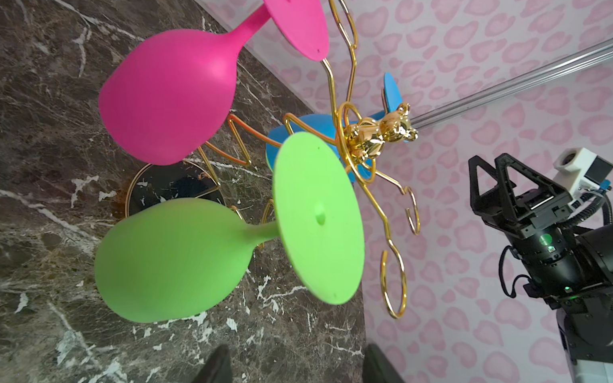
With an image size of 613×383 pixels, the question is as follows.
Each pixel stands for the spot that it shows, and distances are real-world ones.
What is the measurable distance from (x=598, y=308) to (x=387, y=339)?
583 mm

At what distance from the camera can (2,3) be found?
285 mm

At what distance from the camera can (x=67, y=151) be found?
0.299 meters

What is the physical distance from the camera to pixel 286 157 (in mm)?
113

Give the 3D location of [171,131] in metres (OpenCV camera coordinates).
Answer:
(-0.112, -0.046, 0.220)

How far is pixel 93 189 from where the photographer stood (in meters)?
0.310

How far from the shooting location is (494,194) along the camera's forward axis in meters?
0.443

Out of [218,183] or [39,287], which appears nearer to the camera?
[39,287]

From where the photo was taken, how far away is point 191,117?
0.705 ft

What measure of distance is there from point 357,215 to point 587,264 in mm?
417

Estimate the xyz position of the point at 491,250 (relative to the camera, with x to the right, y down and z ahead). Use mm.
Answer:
(505, 154, 752)

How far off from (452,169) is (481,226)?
18.4cm

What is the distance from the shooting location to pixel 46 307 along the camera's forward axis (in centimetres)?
25.1

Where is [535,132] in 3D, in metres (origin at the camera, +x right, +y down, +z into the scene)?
(0.622, -0.149, 0.769)

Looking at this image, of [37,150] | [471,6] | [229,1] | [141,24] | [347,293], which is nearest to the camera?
[347,293]

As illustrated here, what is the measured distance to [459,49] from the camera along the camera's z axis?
2.342ft

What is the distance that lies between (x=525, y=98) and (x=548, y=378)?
2.219 ft

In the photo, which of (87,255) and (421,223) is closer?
(87,255)

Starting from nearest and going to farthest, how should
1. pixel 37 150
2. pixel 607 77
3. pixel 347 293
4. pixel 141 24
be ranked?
1. pixel 347 293
2. pixel 37 150
3. pixel 141 24
4. pixel 607 77

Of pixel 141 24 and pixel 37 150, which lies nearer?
pixel 37 150

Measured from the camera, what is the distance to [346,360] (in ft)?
2.189

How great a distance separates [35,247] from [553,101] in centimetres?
110.0

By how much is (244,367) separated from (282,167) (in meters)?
0.428
